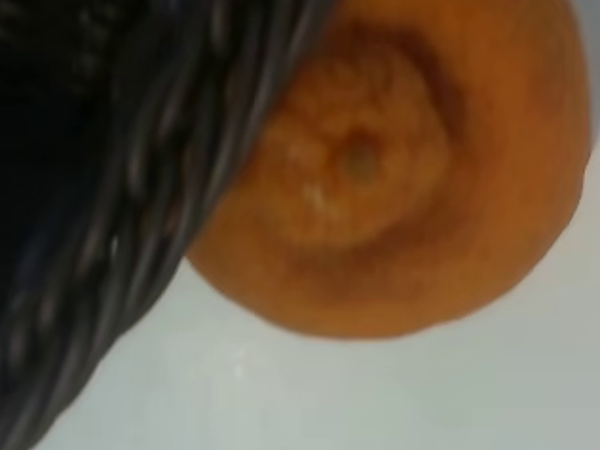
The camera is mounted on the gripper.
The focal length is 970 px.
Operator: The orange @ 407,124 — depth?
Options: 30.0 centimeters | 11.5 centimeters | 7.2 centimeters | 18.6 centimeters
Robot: 18.6 centimeters
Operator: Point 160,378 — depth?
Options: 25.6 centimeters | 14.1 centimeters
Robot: 25.6 centimeters
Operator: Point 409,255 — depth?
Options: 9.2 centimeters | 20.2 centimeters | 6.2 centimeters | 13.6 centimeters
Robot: 20.2 centimeters
